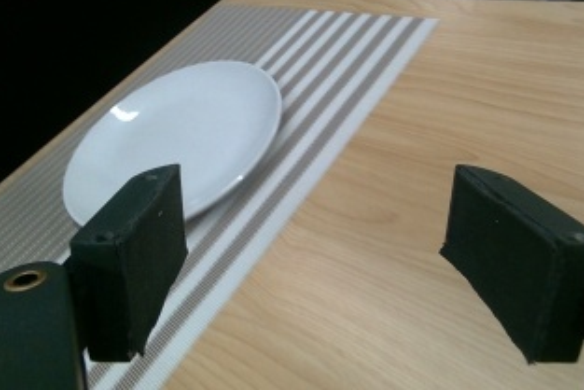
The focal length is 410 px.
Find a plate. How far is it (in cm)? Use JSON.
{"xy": [196, 120], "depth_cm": 38.1}
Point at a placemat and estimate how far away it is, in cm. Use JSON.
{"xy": [334, 56], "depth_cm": 38.0}
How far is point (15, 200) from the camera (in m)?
0.388
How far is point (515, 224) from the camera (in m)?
0.073
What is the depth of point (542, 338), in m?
0.069
